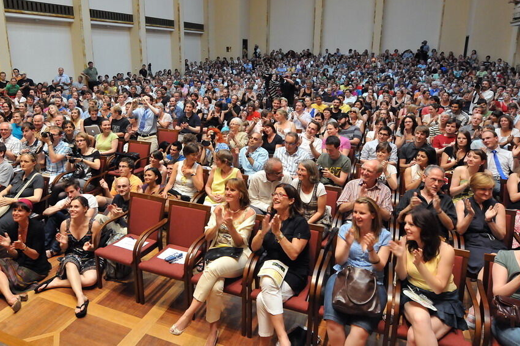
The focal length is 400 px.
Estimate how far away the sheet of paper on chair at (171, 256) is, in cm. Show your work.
Endpoints: (157, 255), (184, 262)
Actual span ≈ 24.3 cm
Span in pixels = √((184 - 157)² + (262 - 255)²) = 28 px
Distance from the camera = focal length · actual span / span in pixels = 400 · 24.3 / 28 = 347.1 cm
